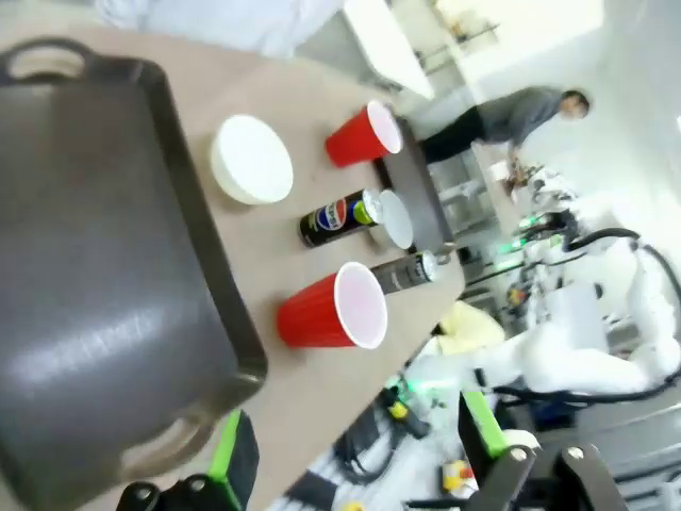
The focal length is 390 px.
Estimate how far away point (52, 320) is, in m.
0.24
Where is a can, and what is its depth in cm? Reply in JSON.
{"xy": [358, 212], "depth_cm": 47.7}
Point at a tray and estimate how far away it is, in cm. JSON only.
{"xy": [129, 338], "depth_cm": 29.4}
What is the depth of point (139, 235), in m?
0.33
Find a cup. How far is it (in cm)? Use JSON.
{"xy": [369, 137], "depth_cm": 60.3}
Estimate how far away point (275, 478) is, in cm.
37.2
